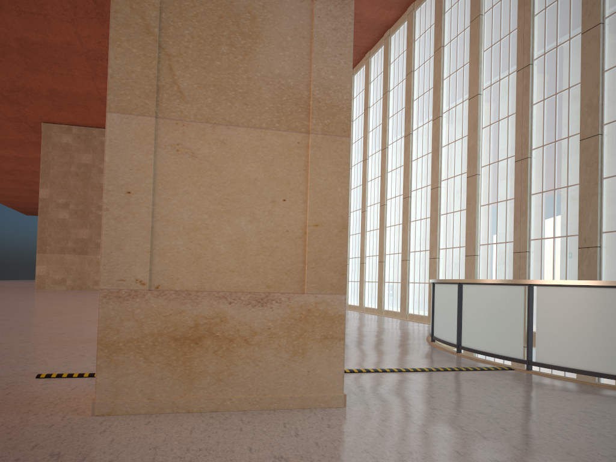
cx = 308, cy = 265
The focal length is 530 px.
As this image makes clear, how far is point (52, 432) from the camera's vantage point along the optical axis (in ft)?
17.7

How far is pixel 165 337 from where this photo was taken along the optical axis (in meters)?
6.34

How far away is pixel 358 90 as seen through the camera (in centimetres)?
3831

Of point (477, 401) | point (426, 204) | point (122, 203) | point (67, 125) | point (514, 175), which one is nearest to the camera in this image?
point (122, 203)

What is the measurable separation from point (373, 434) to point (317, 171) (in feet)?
10.8

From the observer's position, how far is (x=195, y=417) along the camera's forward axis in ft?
20.2

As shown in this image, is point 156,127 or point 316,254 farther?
point 316,254

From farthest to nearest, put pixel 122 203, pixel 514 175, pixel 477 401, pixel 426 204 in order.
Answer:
pixel 426 204, pixel 514 175, pixel 477 401, pixel 122 203

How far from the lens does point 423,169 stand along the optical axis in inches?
1105

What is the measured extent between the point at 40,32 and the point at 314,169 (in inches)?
1411

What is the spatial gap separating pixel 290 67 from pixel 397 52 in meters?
27.5

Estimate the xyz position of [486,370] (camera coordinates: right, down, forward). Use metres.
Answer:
(3.43, 2.01, 10.23)

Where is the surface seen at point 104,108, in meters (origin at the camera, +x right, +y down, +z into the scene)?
(-19.19, -14.83, 50.17)

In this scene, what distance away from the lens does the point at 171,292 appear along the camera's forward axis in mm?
6369

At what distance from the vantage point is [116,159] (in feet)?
20.5

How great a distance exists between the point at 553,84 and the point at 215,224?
1675 centimetres

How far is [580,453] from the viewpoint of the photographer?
205 inches

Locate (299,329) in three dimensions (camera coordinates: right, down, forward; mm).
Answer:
(-111, 807, 6771)

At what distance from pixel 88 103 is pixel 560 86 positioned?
141ft

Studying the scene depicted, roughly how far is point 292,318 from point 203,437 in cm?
193

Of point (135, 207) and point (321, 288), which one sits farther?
point (321, 288)

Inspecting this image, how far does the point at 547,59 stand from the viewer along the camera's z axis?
753 inches

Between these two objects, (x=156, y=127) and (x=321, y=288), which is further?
(x=321, y=288)
